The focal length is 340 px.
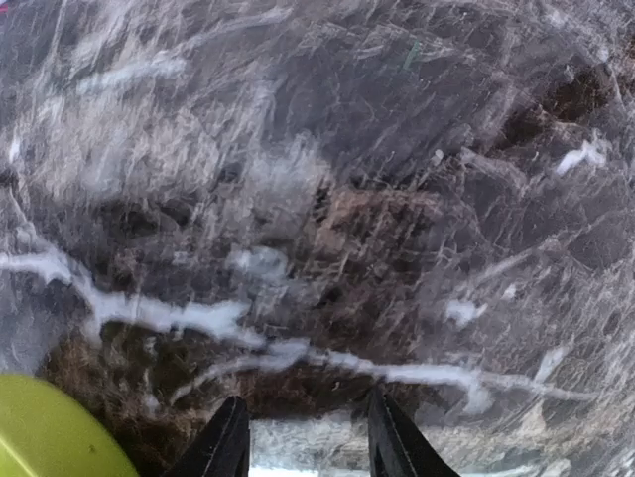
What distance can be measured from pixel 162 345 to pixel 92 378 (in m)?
0.04

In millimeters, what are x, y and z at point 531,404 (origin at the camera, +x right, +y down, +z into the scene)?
(79, 58, 93)

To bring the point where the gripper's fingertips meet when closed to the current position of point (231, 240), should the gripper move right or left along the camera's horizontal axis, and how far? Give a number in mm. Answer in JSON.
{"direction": "left", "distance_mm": 23}

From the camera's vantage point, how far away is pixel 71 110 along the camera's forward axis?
0.326 ft

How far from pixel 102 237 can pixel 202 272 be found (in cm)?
3.9

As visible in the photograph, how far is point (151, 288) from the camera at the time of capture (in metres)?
0.10

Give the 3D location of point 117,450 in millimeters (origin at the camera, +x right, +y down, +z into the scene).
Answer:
(-64, 70, 86)

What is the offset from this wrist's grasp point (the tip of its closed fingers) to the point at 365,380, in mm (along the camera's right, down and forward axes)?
(17, -10, 2)

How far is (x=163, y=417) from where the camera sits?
0.10m

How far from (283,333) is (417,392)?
0.150 ft

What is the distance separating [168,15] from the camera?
9.6 cm

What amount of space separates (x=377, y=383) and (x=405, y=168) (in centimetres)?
6.4

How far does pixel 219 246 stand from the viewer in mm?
97

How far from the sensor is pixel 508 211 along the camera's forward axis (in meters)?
0.09

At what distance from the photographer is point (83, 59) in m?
0.10

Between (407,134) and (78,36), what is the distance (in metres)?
0.13

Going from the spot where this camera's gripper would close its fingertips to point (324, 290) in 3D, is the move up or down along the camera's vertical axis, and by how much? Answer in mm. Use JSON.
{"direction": "up", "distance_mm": 37}

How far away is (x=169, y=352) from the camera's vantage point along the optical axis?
99 mm

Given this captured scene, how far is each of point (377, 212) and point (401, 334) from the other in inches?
1.43

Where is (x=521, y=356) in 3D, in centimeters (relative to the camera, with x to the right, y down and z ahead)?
(7.0, 3.8, 9.3)

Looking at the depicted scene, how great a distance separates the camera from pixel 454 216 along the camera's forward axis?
3.66 inches

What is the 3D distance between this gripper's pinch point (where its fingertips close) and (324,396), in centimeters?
0.7
